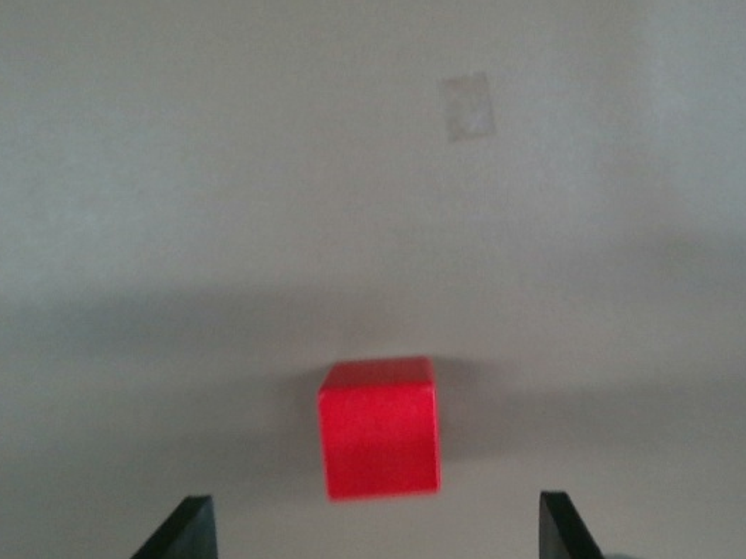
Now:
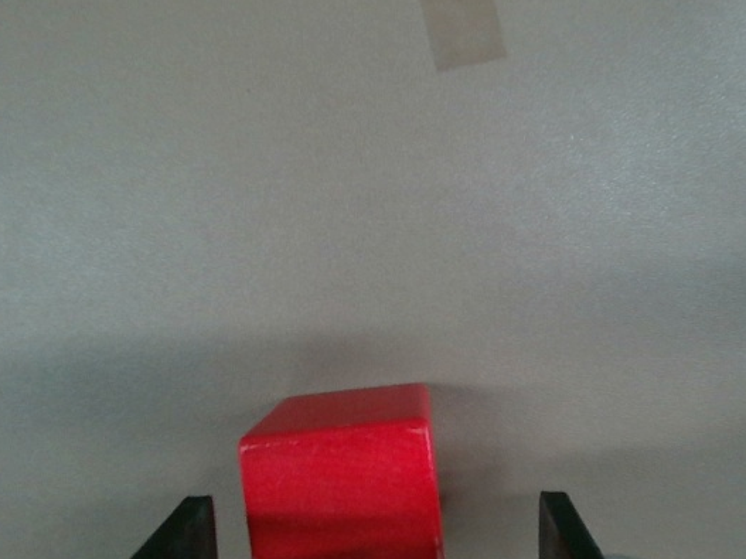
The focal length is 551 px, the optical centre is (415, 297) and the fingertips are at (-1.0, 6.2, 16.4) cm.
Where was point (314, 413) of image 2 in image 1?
[359, 375]
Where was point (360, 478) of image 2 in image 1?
[391, 417]
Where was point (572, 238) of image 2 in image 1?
[536, 262]
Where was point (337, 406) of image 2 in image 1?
[374, 371]
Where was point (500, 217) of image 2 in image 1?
[487, 244]
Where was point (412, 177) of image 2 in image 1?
[425, 214]
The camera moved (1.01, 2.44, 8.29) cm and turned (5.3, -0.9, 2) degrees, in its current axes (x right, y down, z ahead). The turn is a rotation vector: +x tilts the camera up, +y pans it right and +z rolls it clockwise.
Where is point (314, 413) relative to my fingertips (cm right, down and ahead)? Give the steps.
In image 1: (359, 375)
Lens distortion: small
Corrected for the turn = (359, 375) rotated by (-5.3, 0.9, -2) degrees = (371, 429)
Disparity in x = 371 − 314 = 57 px
Pixels from centre = 371 − 415 = -44 px
Depth = (focal length × move right − pixels from centre × move ahead) / disparity = (551 × 1.01 − (-44) × 8.29) / 57 = (556.51 − (-364.76)) / 57 = 921.27 / 57 = 16.2 cm
Right of the camera = (x − centre x) × depth / focal length = (314 − 415) × 16.2 / 551 = -3.0 cm
Down from the camera = (y − centre y) × depth / focal length = (413 − 297) × 16.2 / 551 = 3.4 cm
Offset = (right, down, depth) − fingertips = (-3.0, 3.4, 16.2) − (-1.0, 6.2, 16.4) = (-2.0, -2.8, -0.2) cm
Is that point where the fingertips would close? no
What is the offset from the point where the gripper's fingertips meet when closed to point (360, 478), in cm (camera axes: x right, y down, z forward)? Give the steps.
In image 1: (391, 417)
Lens distortion: small
Corrected for the turn = (391, 417) rotated by (-5.3, 0.9, -2) degrees = (404, 472)
Disparity in x = 404 − 360 = 44 px
Pixels from centre = 404 − 415 = -11 px
Depth = (focal length × move right − pixels from centre × move ahead) / disparity = (551 × 1.01 − (-11) × 8.29) / 44 = (556.51 − (-91.19)) / 44 = 647.7 / 44 = 14.7 cm
Right of the camera = (x − centre x) × depth / focal length = (360 − 415) × 14.7 / 551 = -1.5 cm
Down from the camera = (y − centre y) × depth / focal length = (478 − 297) × 14.7 / 551 = 4.8 cm
Offset = (right, down, depth) − fingertips = (-1.5, 4.8, 14.7) − (-1.0, 6.2, 16.4) = (-0.5, -1.4, -1.7) cm
Is that point where the fingertips would close? maybe
